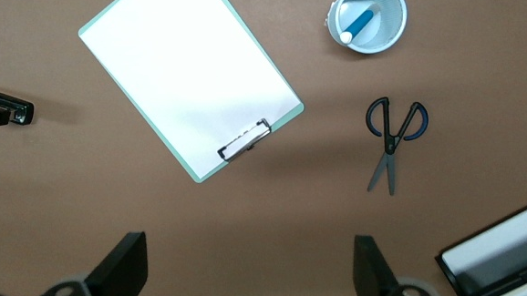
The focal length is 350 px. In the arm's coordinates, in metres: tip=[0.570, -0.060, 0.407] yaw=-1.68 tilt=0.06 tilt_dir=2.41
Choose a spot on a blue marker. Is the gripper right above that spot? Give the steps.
Blue marker: at (364, 18)
Going straight down, the gripper lands at: (276, 110)
Gap right in the picture: about 0.124 m
Gap up in the picture: about 0.136 m
Picture right, in the arm's axes = (cos(yaw), sin(yaw)) = (cos(-1.68), sin(-1.68)) = (-0.109, -0.994)
Picture up, in the arm's axes = (-sin(yaw), cos(yaw)) = (0.994, -0.109)
Move = gap right * picture right + gap up * picture up = 0.124 * (-0.109, -0.994) + 0.136 * (0.994, -0.109) = (0.122, -0.138) m
Goal = tip + move = (0.570, -0.060) + (0.122, -0.138) = (0.692, -0.198) m
Distance to move = sqrt(0.122^2 + (-0.138)^2) = 0.184 m
Lined up (within 0.02 m)? 0.184 >= 0.02, so no
